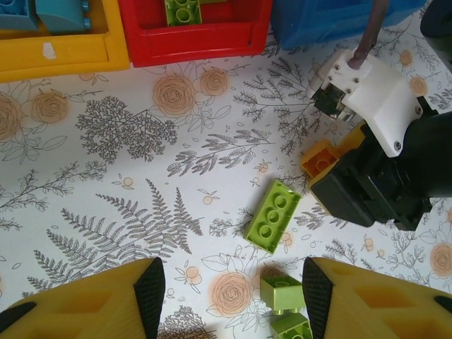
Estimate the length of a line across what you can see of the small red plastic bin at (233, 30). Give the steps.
True size ≈ 12.1 cm
Edge pixels: (126, 33), (266, 33)
Size in the image = 266 − 126 = 140 px
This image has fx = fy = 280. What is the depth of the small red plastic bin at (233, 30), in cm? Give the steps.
Distance = focal length × true size / size in the image = 280 × 12.1 / 140 = 24.2 cm
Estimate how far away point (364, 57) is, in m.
0.18
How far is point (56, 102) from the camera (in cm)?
23.4
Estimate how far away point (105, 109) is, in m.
0.24
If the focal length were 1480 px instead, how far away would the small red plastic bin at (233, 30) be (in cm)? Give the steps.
Distance = focal length × true size / size in the image = 1480 × 12.1 / 140 = 127.9 cm
